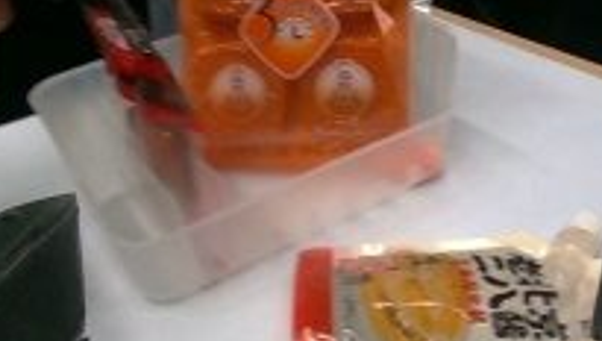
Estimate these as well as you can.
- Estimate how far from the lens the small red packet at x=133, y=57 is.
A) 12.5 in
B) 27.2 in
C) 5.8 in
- A
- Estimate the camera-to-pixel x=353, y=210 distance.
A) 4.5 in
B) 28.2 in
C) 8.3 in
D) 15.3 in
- D
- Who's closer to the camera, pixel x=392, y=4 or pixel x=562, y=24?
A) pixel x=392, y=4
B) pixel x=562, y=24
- A
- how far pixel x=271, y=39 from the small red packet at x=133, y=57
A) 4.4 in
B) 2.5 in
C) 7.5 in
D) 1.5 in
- A
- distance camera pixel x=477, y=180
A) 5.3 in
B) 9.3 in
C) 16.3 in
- C
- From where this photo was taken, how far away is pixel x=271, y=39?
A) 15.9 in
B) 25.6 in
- A
